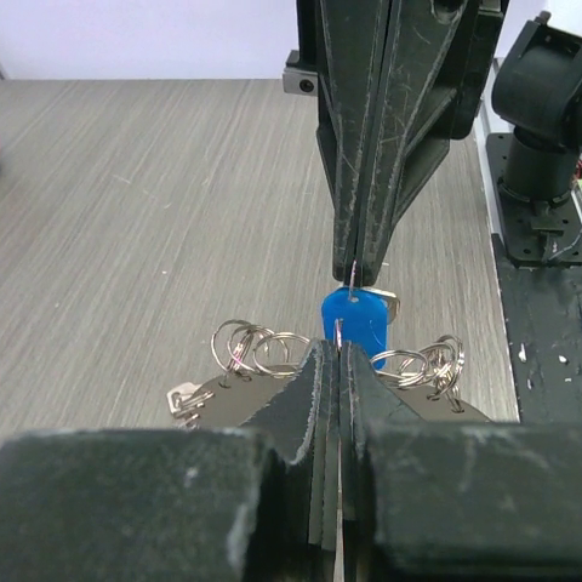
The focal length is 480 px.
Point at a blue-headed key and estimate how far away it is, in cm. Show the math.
Pixel: (365, 309)
Endpoints: (321, 308), (387, 327)
Size in the image = √((387 - 321)² + (327 - 308)²) = 69 px
Physical size ≈ 2.2 cm
Distance = focal length × physical size / size in the image = 480 × 2.2 / 69 = 15.3 cm
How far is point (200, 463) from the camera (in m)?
0.03
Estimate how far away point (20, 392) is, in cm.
34.3
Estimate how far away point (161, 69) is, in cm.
68.6
